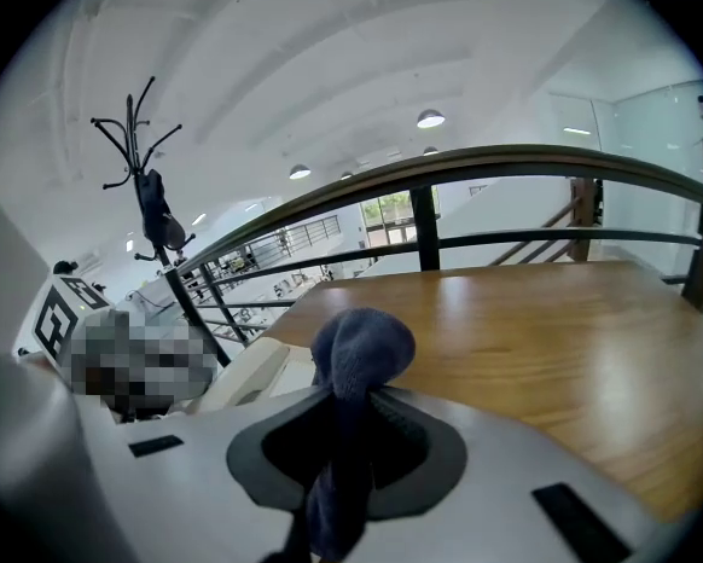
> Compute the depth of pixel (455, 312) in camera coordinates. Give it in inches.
12.0
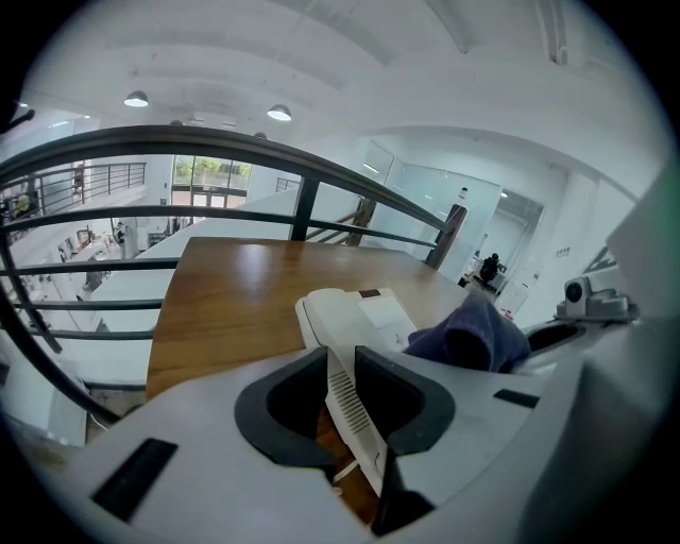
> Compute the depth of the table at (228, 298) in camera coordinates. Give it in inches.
9.4
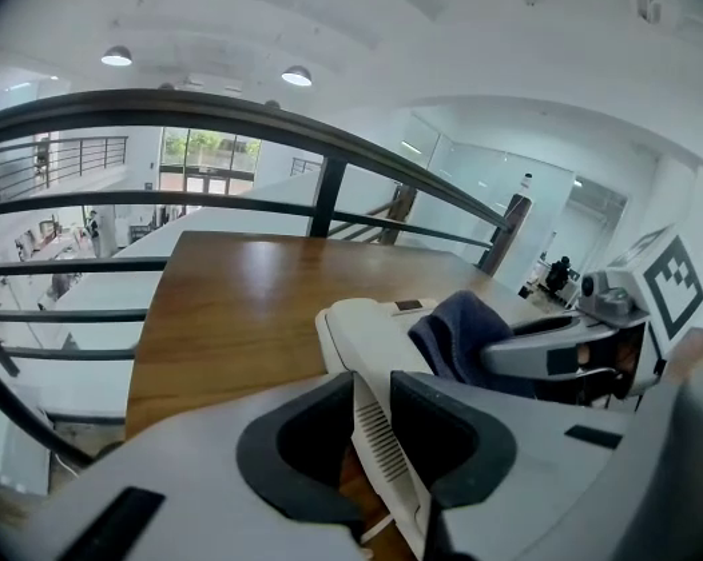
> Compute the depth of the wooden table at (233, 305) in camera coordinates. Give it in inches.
10.4
